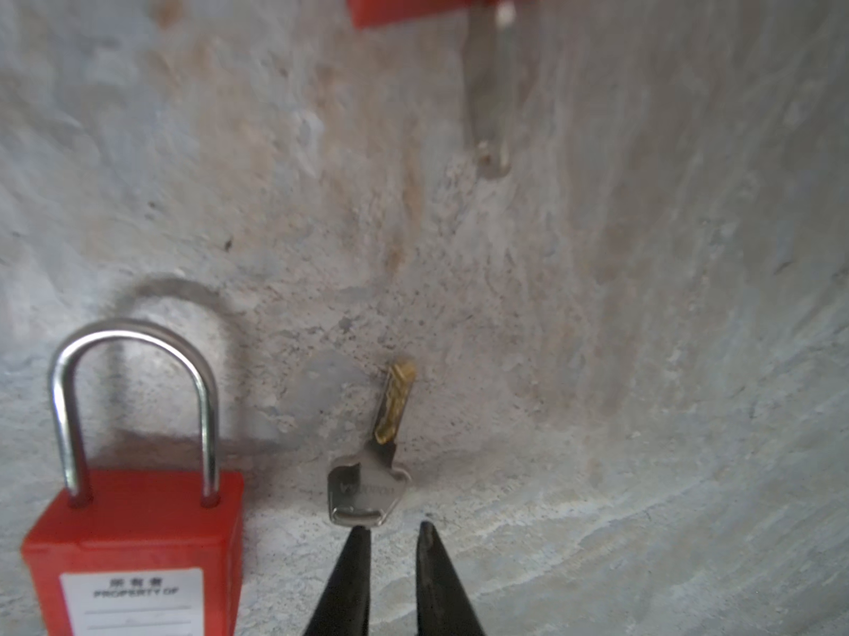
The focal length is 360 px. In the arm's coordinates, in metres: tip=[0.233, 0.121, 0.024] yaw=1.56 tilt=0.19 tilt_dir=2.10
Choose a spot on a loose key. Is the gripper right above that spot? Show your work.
Loose key: at (370, 491)
Going straight down, the gripper lands at: (373, 505)
Gap right in the image ≈ -0.001 m
Gap up in the image ≈ 0.005 m
Image right, in the arm's axes = (cos(yaw), sin(yaw)) = (cos(1.56), sin(1.56)) = (0.011, 1.000)
Image up, in the arm's axes = (-sin(yaw), cos(yaw)) = (-1.000, 0.011)
Move = gap right × image right + gap up × image up = -0.001 × (0.011, 1.000) + 0.005 × (-1.000, 0.011) = (-0.005, -0.001) m
Goal = tip + move = (0.233, 0.121) + (-0.005, -0.001) = (0.228, 0.120) m
Distance to move = √((-0.005)² + (-0.001)²) = 0.005 m
Lined up (within 0.02 m)? 0.005 < 0.02, so yes
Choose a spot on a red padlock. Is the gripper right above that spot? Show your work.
Red padlock: at (130, 550)
Going straight down, the gripper lands at: (373, 505)
Gap right in the image ≈ -0.054 m
Gap up in the image ≈ 0.016 m (as if seen from straight overhead; perspective puts the point's pixel below the landing spot)
Image right, in the arm's axes = (cos(yaw), sin(yaw)) = (cos(1.56), sin(1.56)) = (0.011, 1.000)
Image up, in the arm's axes = (-sin(yaw), cos(yaw)) = (-1.000, 0.011)
Move = gap right × image right + gap up × image up = -0.054 × (0.011, 1.000) + 0.016 × (-1.000, 0.011) = (-0.017, -0.054) m
Goal = tip + move = (0.233, 0.121) + (-0.017, -0.054) = (0.216, 0.067) m
Distance to move = √((-0.017)² + (-0.054)²) = 0.057 m
Lined up (within 0.02 m)? 0.057 ≥ 0.02, so no
